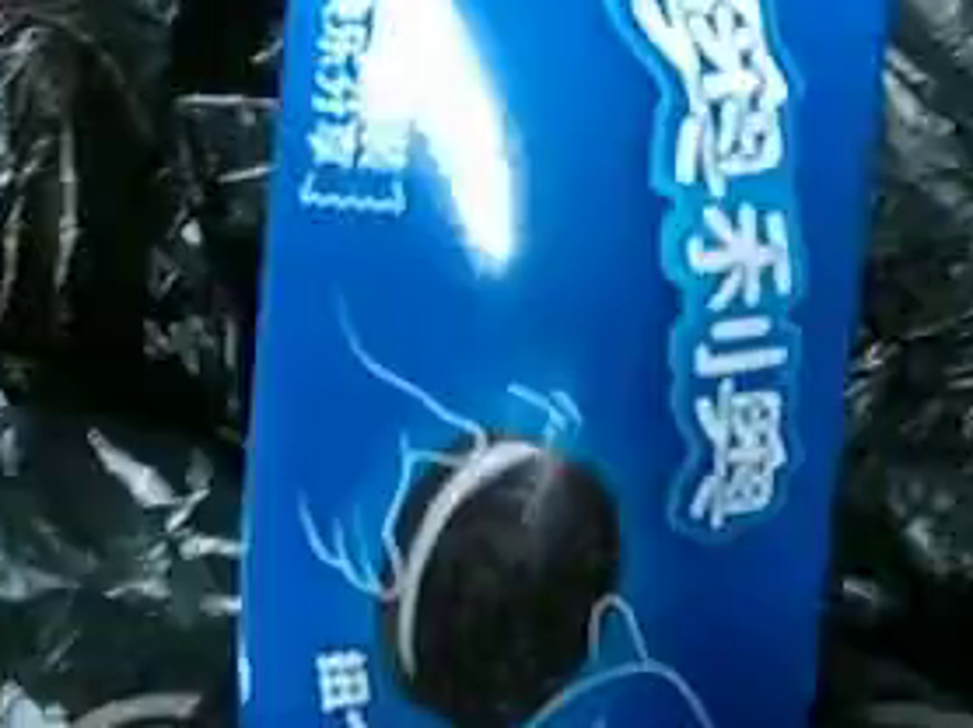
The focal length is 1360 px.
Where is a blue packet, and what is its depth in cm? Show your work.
Location: (586, 99)
Edge pixels: (253, 424), (835, 470)
Apparent span = sqrt((835 - 253)**2 + (470 - 424)**2) = 584 px
Actual span ~ 4.5 cm
Depth = focal length * actual span / apparent span = 1360 * 4.5 / 584 = 10.5 cm
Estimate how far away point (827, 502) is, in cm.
10.8
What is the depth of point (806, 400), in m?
0.105
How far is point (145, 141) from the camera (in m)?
0.326
